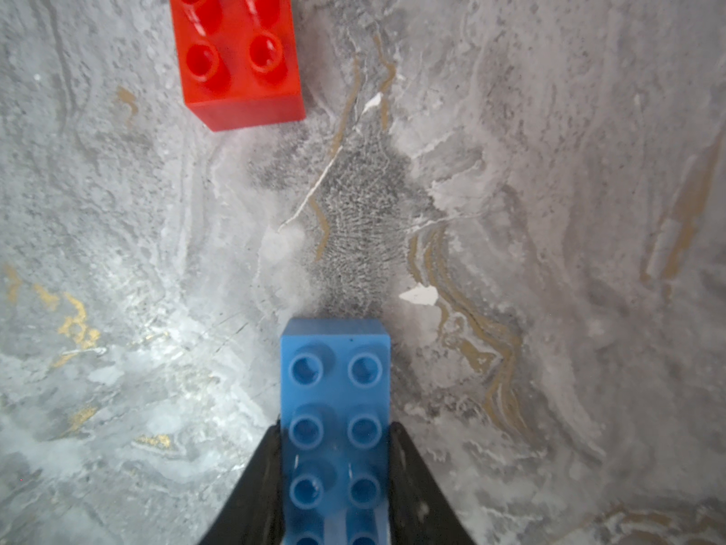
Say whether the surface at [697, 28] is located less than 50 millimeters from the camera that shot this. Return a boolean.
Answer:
false
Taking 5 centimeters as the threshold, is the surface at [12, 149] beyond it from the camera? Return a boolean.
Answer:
true
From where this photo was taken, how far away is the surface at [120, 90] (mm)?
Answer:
93 millimeters
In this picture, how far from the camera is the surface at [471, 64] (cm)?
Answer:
10.5 centimeters
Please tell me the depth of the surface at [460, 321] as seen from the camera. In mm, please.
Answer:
112 millimeters
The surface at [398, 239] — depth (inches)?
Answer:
4.2 inches
